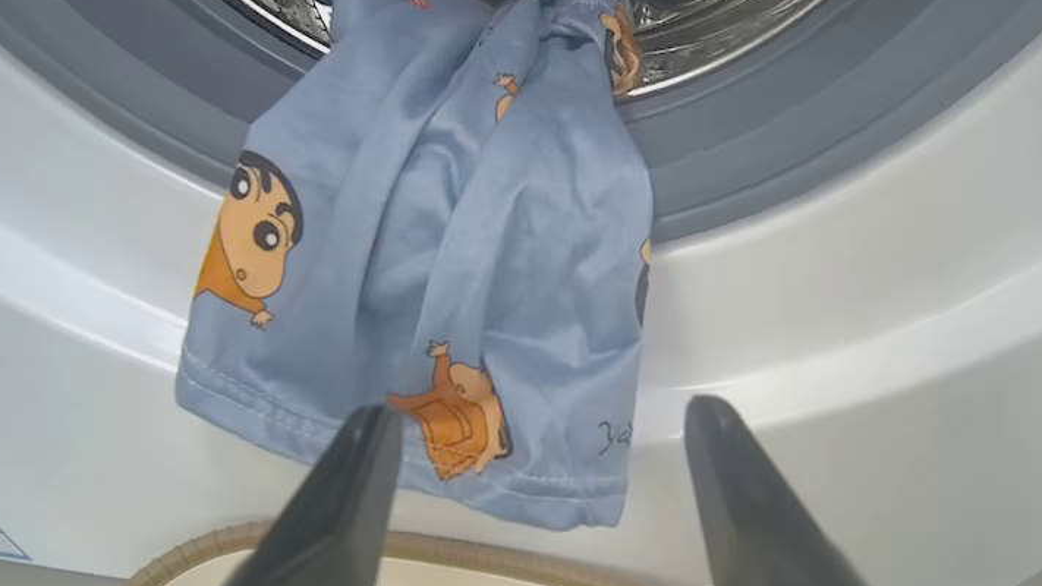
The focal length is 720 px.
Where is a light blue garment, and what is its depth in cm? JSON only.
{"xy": [435, 216], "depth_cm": 19.7}
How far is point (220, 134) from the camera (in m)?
0.206
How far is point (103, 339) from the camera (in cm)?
24.5
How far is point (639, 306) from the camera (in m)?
0.208
